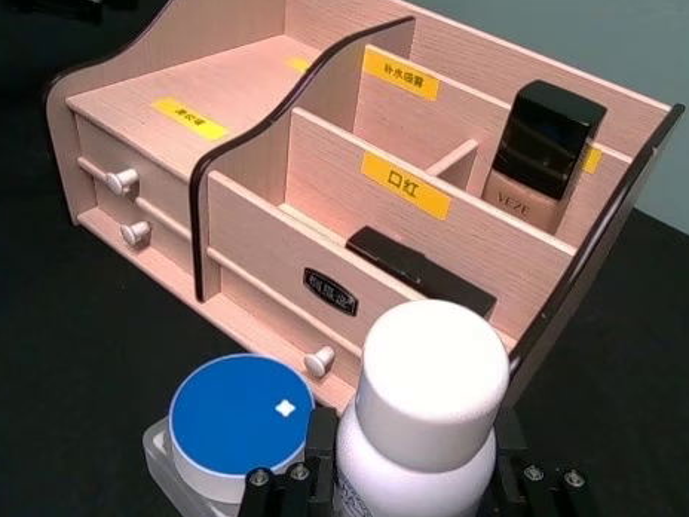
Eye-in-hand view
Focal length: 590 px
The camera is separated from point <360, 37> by 0.317 m.
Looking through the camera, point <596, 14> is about 0.432 m away.
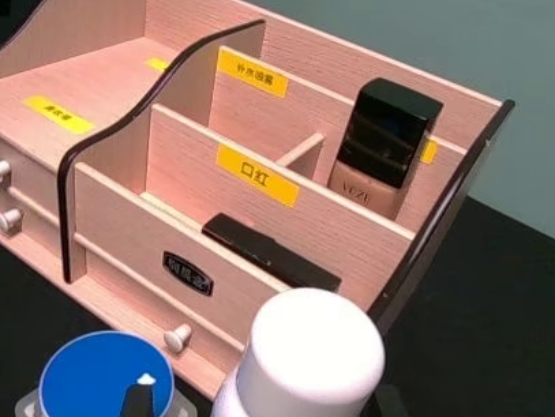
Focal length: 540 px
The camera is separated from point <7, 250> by 0.323 m.
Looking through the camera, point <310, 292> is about 0.146 m away.
